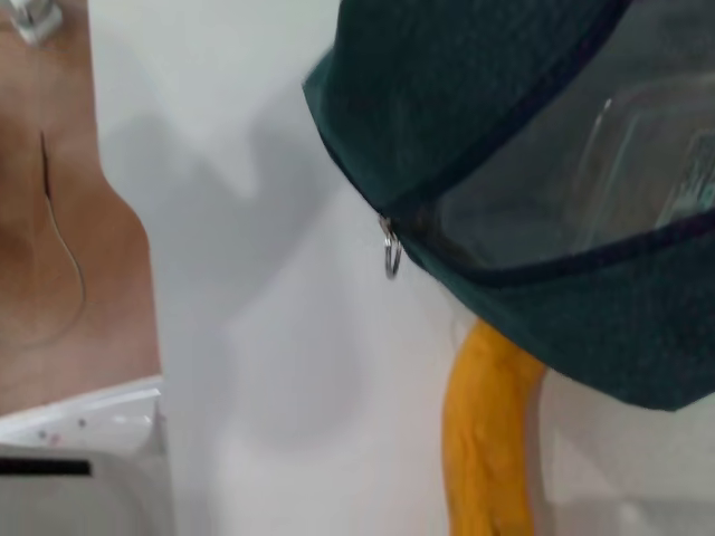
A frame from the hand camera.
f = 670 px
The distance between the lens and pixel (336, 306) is 346 mm.
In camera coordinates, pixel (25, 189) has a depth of 1420 mm.
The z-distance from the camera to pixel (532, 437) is 316 mm.
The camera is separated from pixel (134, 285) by 1315 mm.
